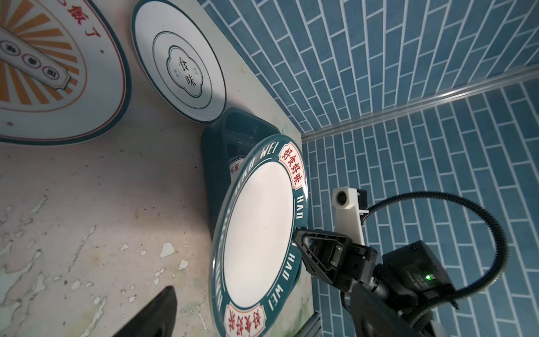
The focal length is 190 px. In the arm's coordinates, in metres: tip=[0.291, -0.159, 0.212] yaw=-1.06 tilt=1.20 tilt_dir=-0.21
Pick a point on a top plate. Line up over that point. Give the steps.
Top plate: pixel (176, 55)
Going straight down, the gripper lands at: (215, 288)
Error right in the image ≈ 0.049 m, after correcting for the viewing angle (in raw pixels, the point is left of the landing spot)
Error up in the image ≈ 0.312 m
Image right, in the arm's axes = (cos(yaw), sin(yaw)) = (cos(-1.06), sin(-1.06)) = (0.489, -0.872)
Image up, in the arm's axes = (-sin(yaw), cos(yaw)) = (0.872, 0.489)
Move = error right × image right + error up × image up = 0.049 × (0.489, -0.872) + 0.312 × (0.872, 0.489) = (0.296, 0.110) m
Goal = tip + move = (0.291, -0.159) + (0.296, 0.110) = (0.587, -0.049) m
Length of the move = √(0.296² + 0.110²) = 0.316 m
Lined up to begin with (within 0.02 m)? 0.316 ≥ 0.02, so no
